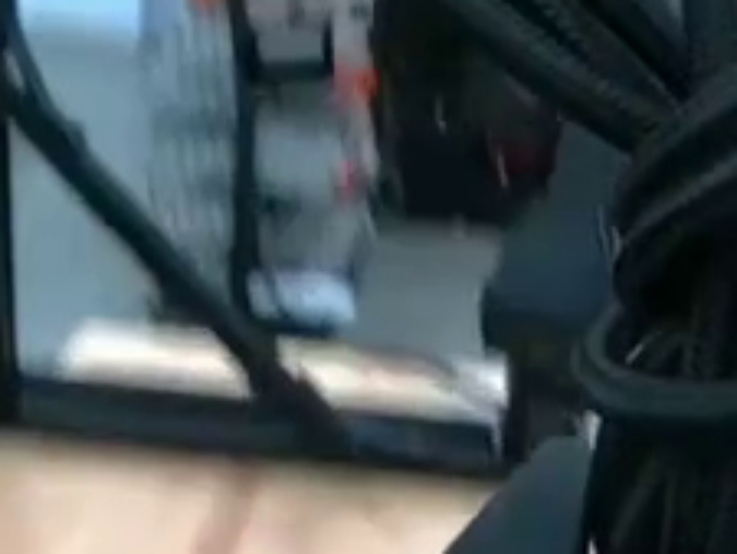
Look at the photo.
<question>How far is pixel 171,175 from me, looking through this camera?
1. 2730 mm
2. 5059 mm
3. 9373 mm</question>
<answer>1.</answer>
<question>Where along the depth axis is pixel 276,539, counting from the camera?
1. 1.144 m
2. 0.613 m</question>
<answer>2.</answer>
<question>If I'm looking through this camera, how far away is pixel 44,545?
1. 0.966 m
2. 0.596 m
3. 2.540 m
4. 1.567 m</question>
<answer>2.</answer>
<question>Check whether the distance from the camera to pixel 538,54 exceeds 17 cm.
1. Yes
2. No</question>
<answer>2.</answer>
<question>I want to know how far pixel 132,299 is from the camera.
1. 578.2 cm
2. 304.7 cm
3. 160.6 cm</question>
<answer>2.</answer>
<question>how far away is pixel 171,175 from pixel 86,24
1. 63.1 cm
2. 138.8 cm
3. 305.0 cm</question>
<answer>3.</answer>
